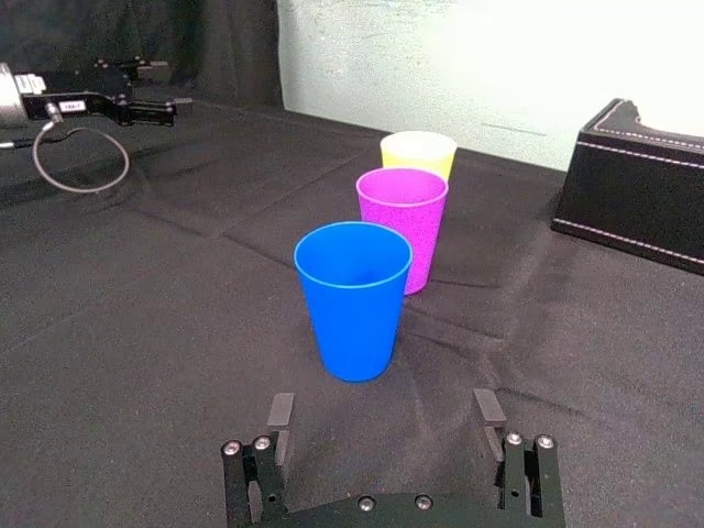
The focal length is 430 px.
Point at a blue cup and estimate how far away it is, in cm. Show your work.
Pixel: (353, 264)
Opposite edges: (343, 222), (384, 370)
Apparent size = √((384 − 343)² + (370 − 222)²) = 154 px
Actual size ≈ 9.3 cm
Depth = focal length × actual size ÷ apparent size = 430 × 9.3 ÷ 154 = 26.0 cm
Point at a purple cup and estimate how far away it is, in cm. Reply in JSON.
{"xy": [387, 191], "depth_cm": 33.4}
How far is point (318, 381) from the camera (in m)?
0.27
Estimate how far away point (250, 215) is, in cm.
43.7
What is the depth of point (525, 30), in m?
0.70
